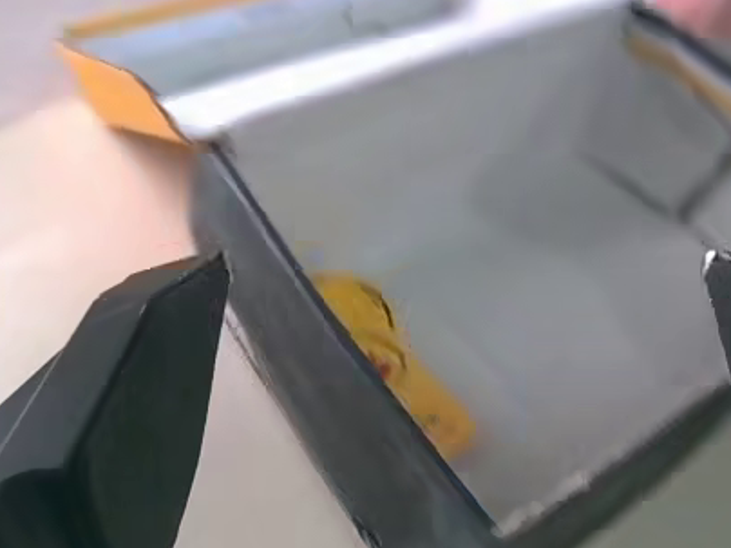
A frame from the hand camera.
* **camera depth of point 404,434 (metres):** 0.147
* **true distance point 131,160 to point 404,434 (metres):** 0.178
* **camera proximity point 717,225 vs point 169,491:** point 169,491
* **viewer distance to point 335,507 (metres):** 0.202
* **camera distance difference point 131,160 vs point 178,355 (metres):** 0.192
* **lens-to-point 462,226 distance (metres):** 0.261
